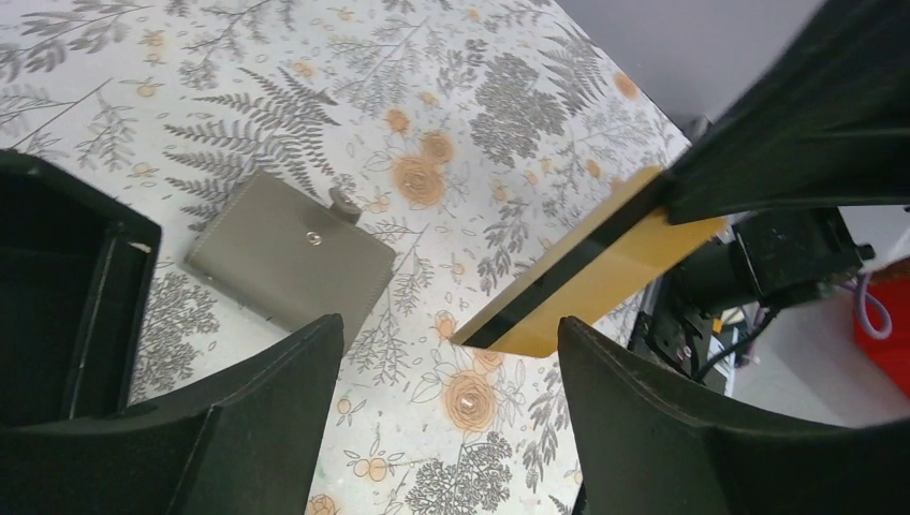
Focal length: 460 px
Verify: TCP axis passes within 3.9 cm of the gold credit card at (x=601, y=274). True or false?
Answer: False
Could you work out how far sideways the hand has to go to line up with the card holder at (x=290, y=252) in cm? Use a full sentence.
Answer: Relative to the jaws, the side-to-side position of the card holder at (x=290, y=252) is 9.8 cm left.
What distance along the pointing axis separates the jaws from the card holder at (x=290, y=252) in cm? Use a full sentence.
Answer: Counting only the direction the gripper points, the card holder at (x=290, y=252) is ahead of the jaw tips by 10.1 cm.
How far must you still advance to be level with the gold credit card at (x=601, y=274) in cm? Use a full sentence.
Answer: Moving straight along its axis, the tool tip reaches the level of the gold credit card at (x=601, y=274) after 1.0 cm.
